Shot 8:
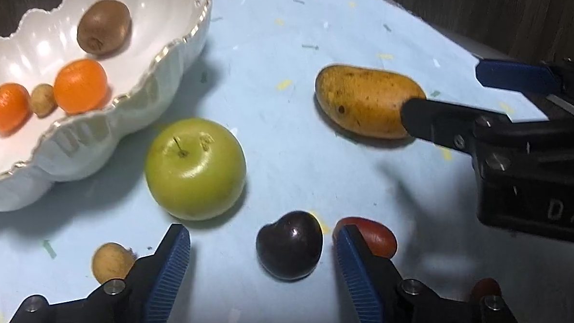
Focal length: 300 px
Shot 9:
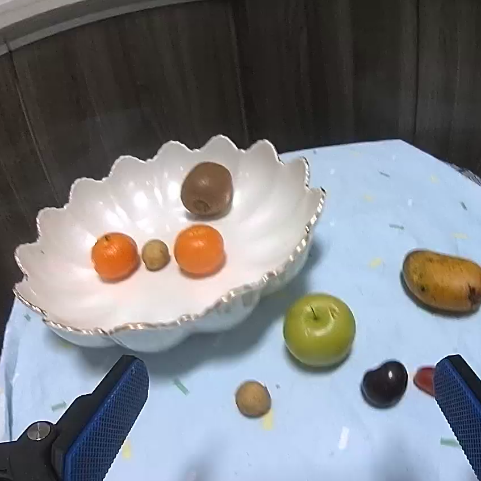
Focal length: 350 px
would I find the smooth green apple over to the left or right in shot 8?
Left
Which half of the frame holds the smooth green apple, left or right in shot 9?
Right
